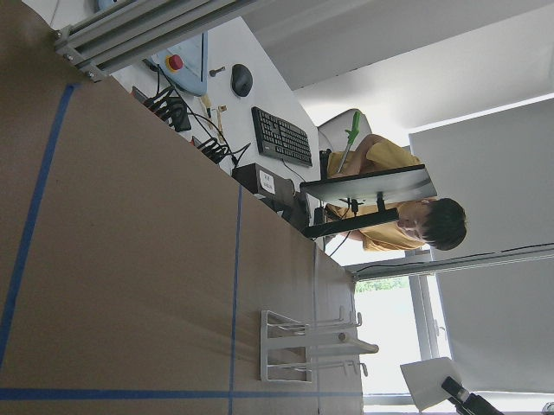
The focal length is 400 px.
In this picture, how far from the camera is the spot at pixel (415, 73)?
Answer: ~233.3 cm.
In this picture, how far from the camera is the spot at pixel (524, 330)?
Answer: ~219.2 cm.
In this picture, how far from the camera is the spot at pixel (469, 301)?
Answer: ~237.3 cm.
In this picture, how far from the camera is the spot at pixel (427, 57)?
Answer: ~221.3 cm.
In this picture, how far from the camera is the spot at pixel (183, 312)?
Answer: ~59.8 cm.
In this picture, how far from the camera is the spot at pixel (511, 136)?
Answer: ~261.8 cm.
